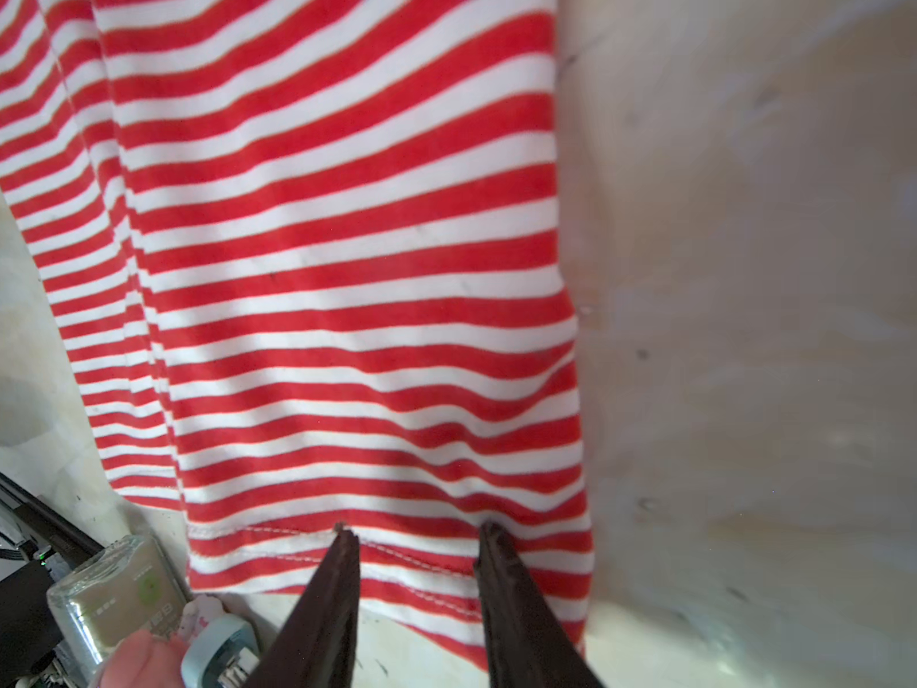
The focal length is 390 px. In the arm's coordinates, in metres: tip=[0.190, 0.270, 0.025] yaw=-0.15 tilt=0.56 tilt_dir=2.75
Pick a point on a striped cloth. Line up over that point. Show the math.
Striped cloth: at (274, 173)
Where the gripper would land: (429, 525)
Offset right in the picture ≈ -0.034 m
Offset up in the picture ≈ 0.081 m
Picture right, in the arm's axes = (cos(yaw), sin(yaw)) = (cos(-0.15), sin(-0.15)) = (0.989, -0.149)
Picture up, in the arm's axes = (-sin(yaw), cos(yaw)) = (0.149, 0.989)
Move = offset right × picture right + offset up × picture up = -0.034 × (0.989, -0.149) + 0.081 × (0.149, 0.989) = (-0.022, 0.085) m
New position = tip + move = (0.190, 0.270) + (-0.022, 0.085) = (0.168, 0.355) m
Distance to move = √((-0.022)² + 0.085²) = 0.088 m
Lined up already (within 0.02 m)? 0.088 ≥ 0.02, so no
